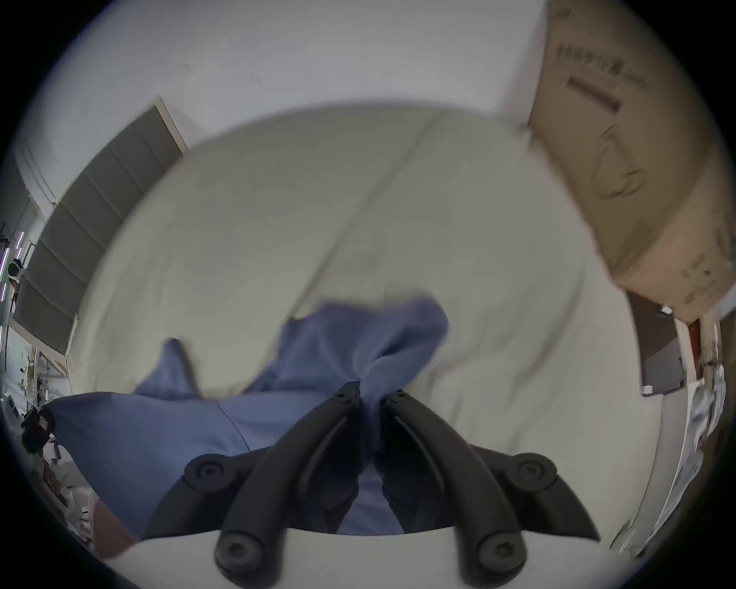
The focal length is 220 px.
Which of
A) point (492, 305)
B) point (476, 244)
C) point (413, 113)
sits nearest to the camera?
point (492, 305)

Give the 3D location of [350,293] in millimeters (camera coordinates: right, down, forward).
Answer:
(-17, -2, 215)

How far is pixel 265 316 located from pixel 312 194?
0.639 ft

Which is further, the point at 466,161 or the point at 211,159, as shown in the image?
the point at 211,159

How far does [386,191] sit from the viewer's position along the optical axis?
0.285 metres

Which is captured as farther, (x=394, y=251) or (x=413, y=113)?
(x=413, y=113)

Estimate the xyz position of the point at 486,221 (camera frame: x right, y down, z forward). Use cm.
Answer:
(15.5, -9.6, 24.8)

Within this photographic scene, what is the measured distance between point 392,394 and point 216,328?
0.221m

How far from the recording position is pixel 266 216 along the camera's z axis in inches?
11.36

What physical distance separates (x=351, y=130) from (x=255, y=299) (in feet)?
1.486

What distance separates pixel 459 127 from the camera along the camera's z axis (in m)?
0.410

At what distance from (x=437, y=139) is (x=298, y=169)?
0.295 metres

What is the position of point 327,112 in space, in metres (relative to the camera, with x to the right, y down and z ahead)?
(-0.132, -0.593, 0.538)

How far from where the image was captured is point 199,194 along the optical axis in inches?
15.11

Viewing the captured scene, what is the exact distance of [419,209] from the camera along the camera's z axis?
0.862 ft

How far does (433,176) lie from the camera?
298 millimetres

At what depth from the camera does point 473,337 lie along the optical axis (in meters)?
0.183

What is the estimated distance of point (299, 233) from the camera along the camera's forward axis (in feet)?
0.860

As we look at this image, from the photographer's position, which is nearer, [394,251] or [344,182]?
[394,251]

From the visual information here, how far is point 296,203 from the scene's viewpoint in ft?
0.965

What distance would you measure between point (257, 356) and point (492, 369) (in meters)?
0.222

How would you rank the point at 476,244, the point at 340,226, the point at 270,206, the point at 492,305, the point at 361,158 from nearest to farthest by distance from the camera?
the point at 492,305 < the point at 476,244 < the point at 340,226 < the point at 270,206 < the point at 361,158

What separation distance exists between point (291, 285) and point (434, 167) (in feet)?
0.957
